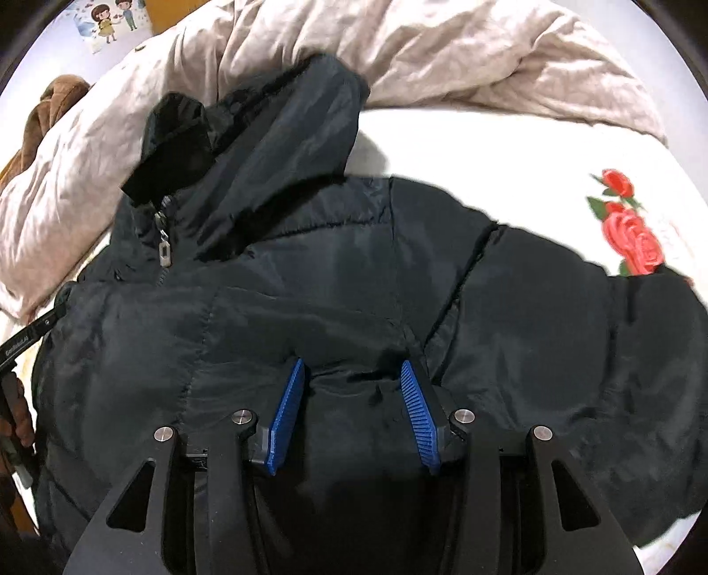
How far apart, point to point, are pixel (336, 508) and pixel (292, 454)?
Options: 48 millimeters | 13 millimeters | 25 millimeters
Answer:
25 millimeters
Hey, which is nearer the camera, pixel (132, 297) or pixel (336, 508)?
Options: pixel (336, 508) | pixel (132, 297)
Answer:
pixel (336, 508)
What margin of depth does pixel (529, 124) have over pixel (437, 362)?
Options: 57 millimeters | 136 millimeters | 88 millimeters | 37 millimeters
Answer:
136 millimeters
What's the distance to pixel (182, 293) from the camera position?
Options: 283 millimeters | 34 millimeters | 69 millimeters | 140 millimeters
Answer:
140 millimeters
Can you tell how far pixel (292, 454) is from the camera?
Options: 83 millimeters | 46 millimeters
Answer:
83 millimeters
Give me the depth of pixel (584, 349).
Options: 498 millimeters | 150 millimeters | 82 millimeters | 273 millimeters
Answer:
82 millimeters
